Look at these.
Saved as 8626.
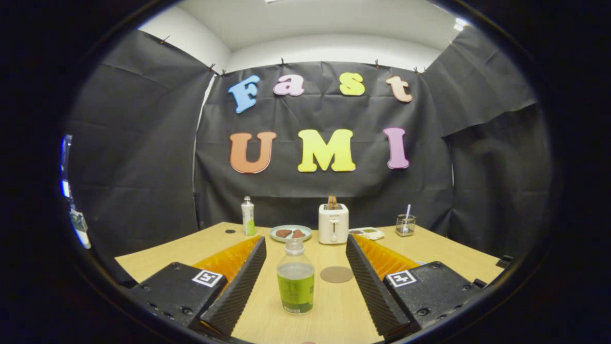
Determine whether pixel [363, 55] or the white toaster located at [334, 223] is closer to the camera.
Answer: white toaster located at [334, 223]
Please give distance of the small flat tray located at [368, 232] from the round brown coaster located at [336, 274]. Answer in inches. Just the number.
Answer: 14.2
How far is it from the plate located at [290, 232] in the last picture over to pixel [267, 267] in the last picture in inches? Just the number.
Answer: 12.4
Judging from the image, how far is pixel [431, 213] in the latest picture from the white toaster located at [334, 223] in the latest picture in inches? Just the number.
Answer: 30.1
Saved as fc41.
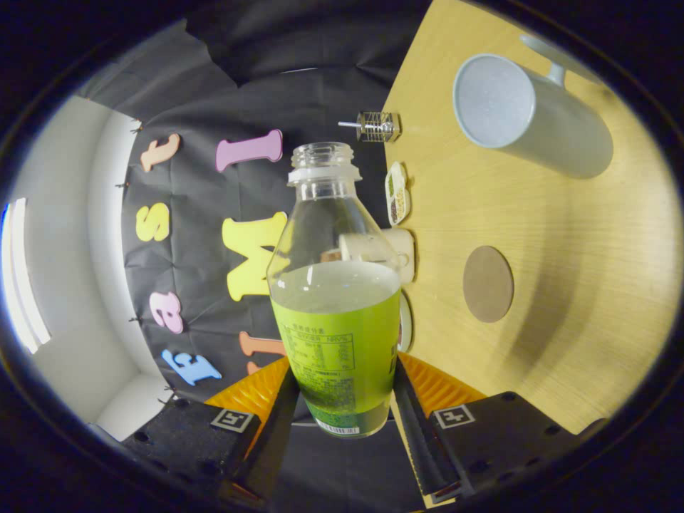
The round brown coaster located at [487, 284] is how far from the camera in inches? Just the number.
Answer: 9.1
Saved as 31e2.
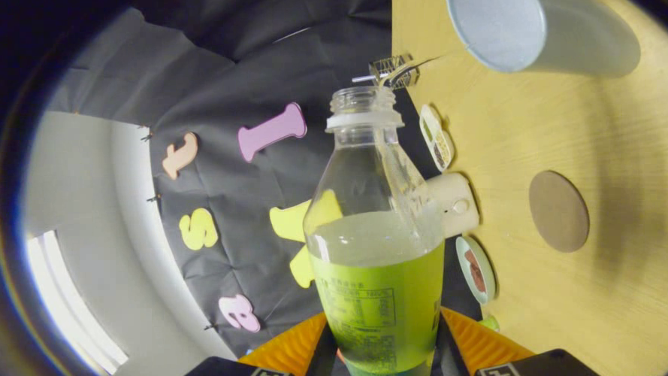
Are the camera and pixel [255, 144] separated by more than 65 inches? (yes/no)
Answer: No
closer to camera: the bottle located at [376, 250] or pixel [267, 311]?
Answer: bottle located at [376, 250]
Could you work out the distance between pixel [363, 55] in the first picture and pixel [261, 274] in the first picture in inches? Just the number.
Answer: 69.3
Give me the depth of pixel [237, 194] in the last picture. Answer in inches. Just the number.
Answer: 34.8
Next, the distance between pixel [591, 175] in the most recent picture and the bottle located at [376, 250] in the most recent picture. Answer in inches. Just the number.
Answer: 8.5
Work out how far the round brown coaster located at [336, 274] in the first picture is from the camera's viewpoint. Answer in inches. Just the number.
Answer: 14.3
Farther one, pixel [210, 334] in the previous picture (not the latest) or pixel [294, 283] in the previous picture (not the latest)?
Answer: pixel [210, 334] in the previous picture (not the latest)
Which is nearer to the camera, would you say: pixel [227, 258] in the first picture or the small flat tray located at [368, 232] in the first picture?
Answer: pixel [227, 258] in the first picture
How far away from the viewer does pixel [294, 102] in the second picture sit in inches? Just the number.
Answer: 26.6
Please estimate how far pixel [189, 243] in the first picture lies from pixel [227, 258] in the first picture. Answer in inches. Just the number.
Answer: 23.7
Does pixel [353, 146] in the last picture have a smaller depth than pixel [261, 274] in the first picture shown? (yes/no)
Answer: Yes
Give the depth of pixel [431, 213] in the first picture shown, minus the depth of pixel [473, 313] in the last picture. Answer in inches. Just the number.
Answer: 8.1
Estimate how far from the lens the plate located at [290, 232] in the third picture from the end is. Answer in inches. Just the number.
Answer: 28.1
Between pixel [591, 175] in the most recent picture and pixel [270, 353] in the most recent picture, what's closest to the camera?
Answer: pixel [270, 353] in the most recent picture
